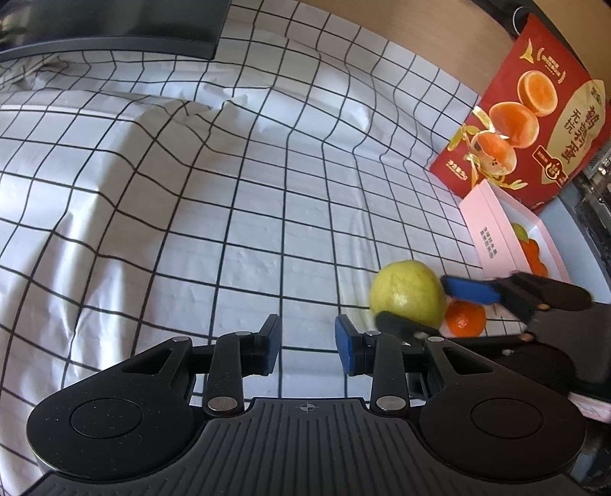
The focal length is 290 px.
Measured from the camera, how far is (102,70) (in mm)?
256

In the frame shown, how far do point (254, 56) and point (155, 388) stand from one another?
1.224ft

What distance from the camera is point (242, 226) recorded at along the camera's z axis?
233mm

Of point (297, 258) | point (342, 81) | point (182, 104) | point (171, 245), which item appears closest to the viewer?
point (171, 245)

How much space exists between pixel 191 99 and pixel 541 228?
61.2 cm

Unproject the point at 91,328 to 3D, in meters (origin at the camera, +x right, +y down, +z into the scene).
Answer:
(-0.133, 0.049, 0.136)

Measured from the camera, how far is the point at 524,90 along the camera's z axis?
0.900ft

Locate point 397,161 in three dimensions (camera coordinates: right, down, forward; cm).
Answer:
(14.0, -13.6, 40.6)

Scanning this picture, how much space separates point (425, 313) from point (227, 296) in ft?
0.457

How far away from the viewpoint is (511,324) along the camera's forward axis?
29.0 cm

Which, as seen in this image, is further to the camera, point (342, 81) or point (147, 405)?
point (342, 81)

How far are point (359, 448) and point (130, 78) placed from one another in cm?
42.9

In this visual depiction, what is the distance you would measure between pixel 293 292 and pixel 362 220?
12.2 centimetres

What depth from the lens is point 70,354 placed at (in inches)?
4.78

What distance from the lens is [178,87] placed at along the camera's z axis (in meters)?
0.284

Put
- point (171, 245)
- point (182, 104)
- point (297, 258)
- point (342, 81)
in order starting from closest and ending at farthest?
point (171, 245), point (297, 258), point (182, 104), point (342, 81)

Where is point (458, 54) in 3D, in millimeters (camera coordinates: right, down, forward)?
(240, -308, 320)

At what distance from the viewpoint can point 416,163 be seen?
0.422m

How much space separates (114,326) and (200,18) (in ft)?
0.892

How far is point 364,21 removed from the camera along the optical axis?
0.298 meters

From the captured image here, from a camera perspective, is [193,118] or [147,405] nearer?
[147,405]

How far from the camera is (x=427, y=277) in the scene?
19.4cm

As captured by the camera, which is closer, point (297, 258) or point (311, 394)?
point (311, 394)
